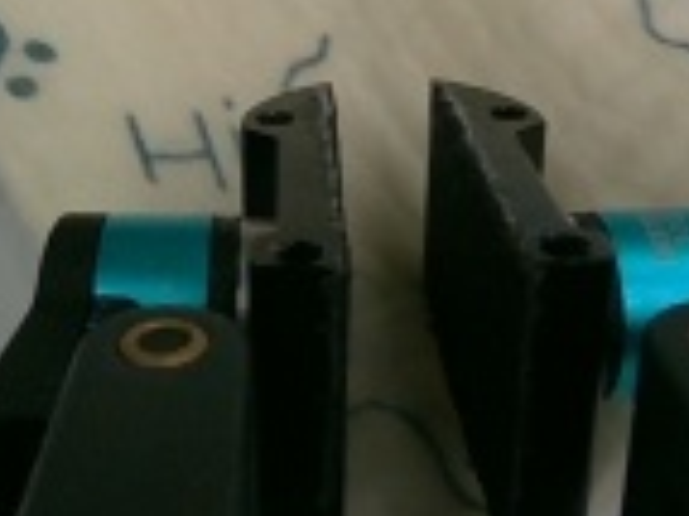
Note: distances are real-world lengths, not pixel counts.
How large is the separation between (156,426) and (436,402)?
4.0cm

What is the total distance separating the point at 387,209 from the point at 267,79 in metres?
0.02

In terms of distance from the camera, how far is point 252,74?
0.11 m

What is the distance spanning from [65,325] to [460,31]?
5.2cm

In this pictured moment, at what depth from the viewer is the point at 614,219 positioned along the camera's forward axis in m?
0.08

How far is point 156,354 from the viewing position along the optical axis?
68 millimetres

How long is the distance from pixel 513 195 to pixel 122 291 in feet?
0.10

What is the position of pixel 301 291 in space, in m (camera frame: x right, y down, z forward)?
(-0.003, 0.002, 0.072)

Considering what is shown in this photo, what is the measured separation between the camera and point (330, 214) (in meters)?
0.08

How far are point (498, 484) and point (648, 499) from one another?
14 millimetres

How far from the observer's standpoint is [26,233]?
11.7 centimetres

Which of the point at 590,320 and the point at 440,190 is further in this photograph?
the point at 440,190

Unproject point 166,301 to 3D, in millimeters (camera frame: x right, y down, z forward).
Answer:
(-14, 3, 80)

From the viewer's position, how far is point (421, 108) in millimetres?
105

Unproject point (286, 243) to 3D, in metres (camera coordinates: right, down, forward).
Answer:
(-0.004, -0.001, 0.074)

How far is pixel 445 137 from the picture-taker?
0.09 metres

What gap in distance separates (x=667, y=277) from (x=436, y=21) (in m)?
0.04

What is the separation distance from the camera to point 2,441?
0.232 feet

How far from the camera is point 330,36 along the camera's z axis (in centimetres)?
10.9
